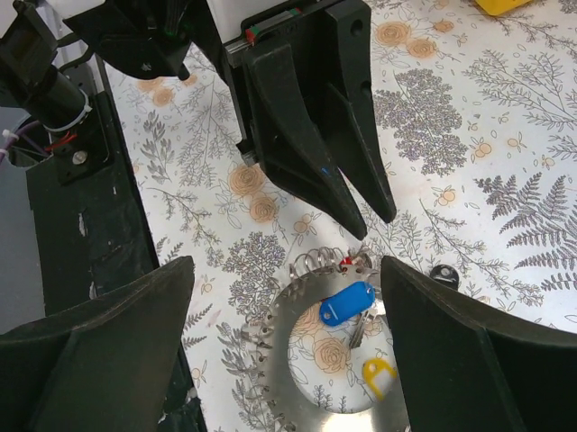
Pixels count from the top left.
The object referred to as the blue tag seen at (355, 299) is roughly 49 millimetres long.
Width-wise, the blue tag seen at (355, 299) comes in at 20 millimetres.
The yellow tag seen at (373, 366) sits 271 millimetres from the camera.
